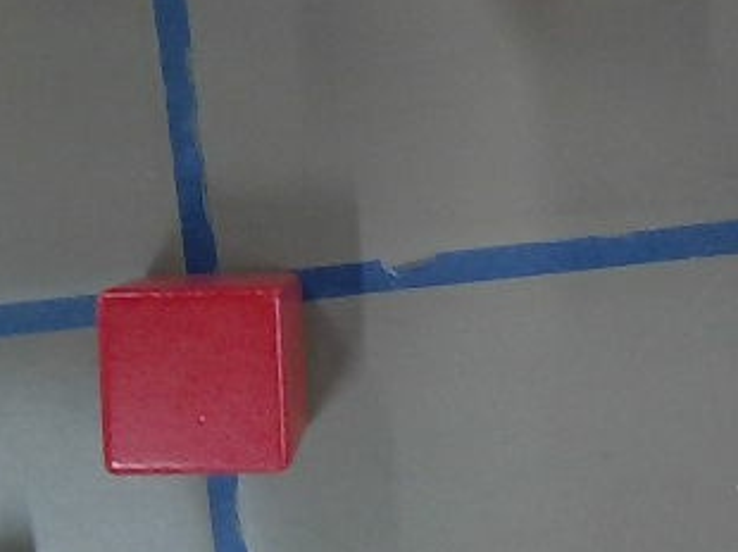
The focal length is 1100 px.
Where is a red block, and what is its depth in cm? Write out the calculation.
Location: (203, 353)
Edges: (199, 276), (205, 471)
Size in pixels = sqrt((205 - 199)^2 + (471 - 276)^2) = 195 px
True size: about 5.1 cm
Distance from the camera = focal length * true size / size in pixels = 1100 * 5.1 / 195 = 28.8 cm
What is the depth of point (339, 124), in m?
0.328
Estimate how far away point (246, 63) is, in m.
0.328
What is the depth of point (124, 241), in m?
0.334
